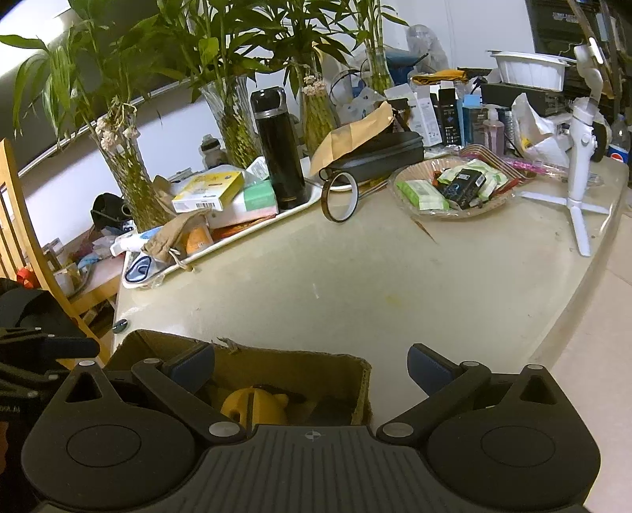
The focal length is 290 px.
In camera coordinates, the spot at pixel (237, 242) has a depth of 0.523 m.
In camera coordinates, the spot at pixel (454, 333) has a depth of 0.272 m.
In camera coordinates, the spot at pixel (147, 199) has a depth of 0.563 m.
